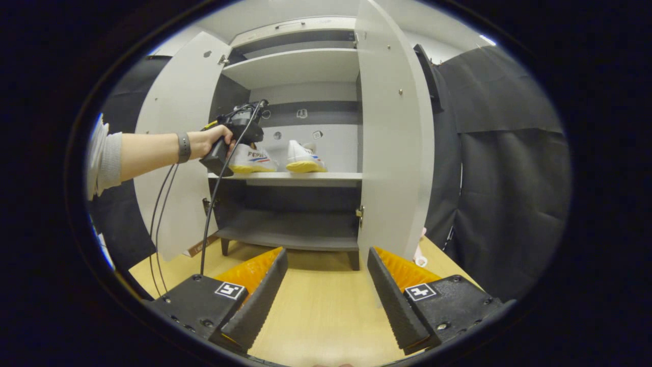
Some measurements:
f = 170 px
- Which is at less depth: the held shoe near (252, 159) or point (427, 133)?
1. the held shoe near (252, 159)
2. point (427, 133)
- 2
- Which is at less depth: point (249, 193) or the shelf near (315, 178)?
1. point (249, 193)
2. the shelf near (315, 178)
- 2
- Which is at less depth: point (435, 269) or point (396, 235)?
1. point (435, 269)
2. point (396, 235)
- 2
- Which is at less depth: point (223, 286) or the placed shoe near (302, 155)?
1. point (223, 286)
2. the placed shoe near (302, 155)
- 1
